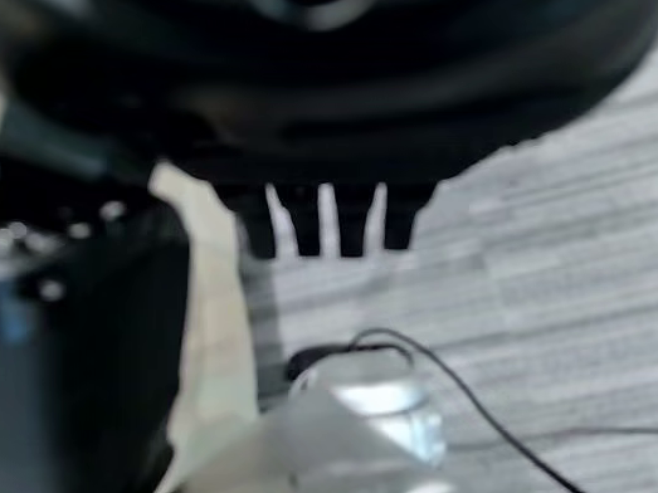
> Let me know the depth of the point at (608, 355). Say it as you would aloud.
five hundred seventy millimetres
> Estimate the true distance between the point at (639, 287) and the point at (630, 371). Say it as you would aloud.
one hundred thirty-five millimetres
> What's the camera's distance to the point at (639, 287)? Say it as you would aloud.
five hundred eighty-four millimetres
